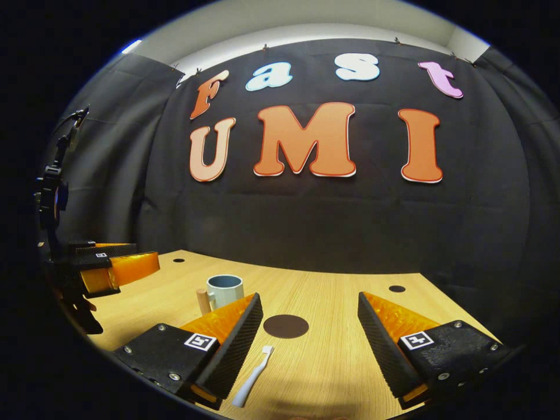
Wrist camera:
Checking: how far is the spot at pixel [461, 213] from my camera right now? Roughly 39.5 centimetres from the viewpoint.
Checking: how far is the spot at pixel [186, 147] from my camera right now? Roughly 81.9 centimetres from the viewpoint.
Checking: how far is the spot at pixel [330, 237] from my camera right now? Roughly 59.4 centimetres from the viewpoint.
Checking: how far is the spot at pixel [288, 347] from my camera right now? Roughly 22.8 centimetres from the viewpoint.
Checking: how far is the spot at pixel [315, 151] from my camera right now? Roughly 58.0 centimetres from the viewpoint.
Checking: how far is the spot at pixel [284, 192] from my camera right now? Roughly 63.9 centimetres from the viewpoint.
